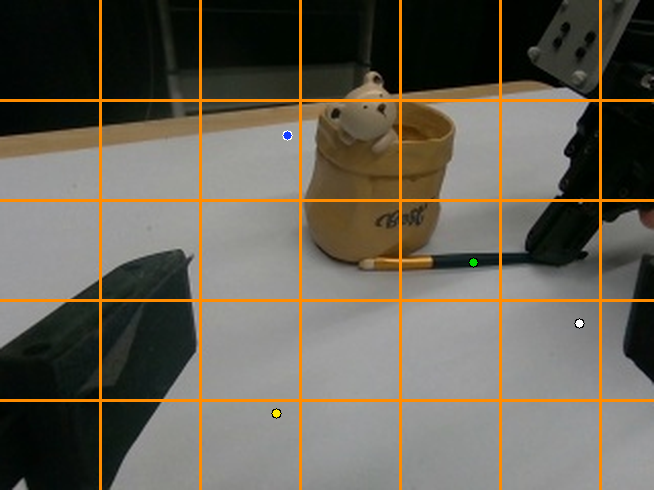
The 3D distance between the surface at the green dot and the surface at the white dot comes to 68 mm.
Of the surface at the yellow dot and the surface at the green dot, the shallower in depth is the surface at the yellow dot.
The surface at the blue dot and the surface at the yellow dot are 287 mm apart.
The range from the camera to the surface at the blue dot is 413 mm.
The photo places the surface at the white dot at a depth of 228 mm.
